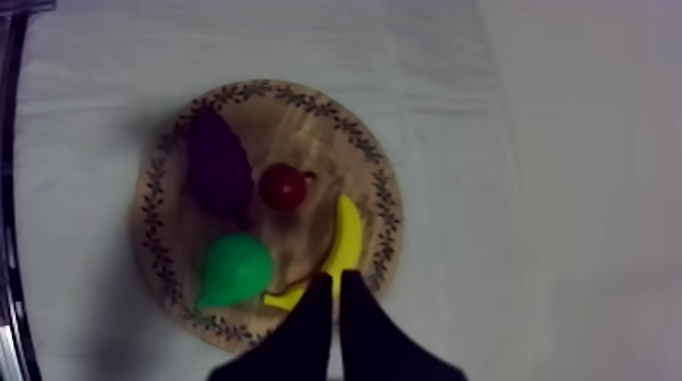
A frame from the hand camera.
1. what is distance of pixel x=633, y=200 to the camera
Around 18.3 inches.
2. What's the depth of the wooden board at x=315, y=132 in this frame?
That's 18.2 inches.
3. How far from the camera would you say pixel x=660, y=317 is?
That's 16.5 inches.
